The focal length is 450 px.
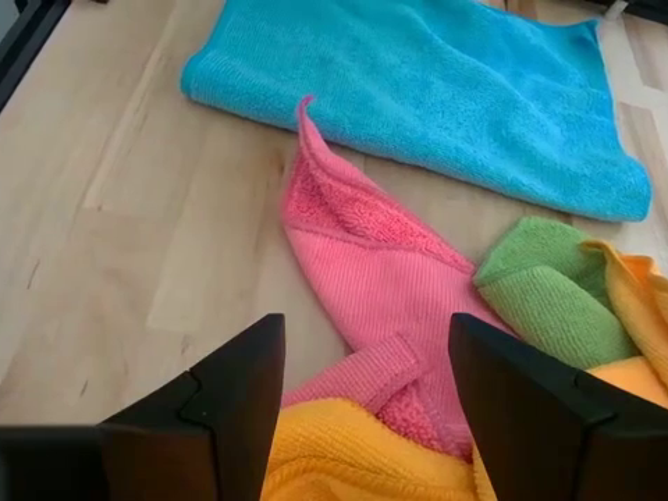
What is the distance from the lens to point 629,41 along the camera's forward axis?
409mm

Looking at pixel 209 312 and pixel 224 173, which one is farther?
pixel 224 173

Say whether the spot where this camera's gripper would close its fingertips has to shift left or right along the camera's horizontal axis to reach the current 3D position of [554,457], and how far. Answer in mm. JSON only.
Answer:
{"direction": "right", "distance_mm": 23}

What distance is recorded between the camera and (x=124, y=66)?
26.4cm

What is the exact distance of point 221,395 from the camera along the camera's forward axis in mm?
65

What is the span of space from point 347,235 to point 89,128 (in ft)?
0.487

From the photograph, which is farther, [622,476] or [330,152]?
[330,152]

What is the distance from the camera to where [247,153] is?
25.5cm

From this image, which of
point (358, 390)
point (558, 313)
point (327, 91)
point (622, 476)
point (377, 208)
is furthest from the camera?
point (327, 91)

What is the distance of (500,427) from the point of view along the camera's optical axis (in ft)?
0.271

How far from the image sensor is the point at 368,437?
0.516 ft

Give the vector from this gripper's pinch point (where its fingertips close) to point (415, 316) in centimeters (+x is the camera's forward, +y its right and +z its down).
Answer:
(10.5, 2.8, 1.2)

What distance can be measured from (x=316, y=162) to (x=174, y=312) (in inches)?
4.06

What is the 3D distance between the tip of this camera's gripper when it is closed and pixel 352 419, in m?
0.067

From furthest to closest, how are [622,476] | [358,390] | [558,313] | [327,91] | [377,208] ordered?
[327,91], [377,208], [558,313], [358,390], [622,476]

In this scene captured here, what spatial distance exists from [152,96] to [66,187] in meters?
0.074

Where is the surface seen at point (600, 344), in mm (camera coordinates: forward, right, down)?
(195, 115, 41)

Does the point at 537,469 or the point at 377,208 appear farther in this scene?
the point at 377,208

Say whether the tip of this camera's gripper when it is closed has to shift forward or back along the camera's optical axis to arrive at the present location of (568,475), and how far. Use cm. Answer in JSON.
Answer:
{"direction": "back", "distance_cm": 4.5}

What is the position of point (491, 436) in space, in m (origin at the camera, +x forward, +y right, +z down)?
(0.086, 0.030, 0.035)

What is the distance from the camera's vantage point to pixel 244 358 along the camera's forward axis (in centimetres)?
7.9

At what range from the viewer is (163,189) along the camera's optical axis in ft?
0.761

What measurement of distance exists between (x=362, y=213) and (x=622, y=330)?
131mm

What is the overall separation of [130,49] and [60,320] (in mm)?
171

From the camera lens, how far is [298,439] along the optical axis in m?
0.156

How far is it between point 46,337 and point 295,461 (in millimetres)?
118

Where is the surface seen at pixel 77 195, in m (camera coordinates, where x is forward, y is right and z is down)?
(0.220, -0.126, -0.027)
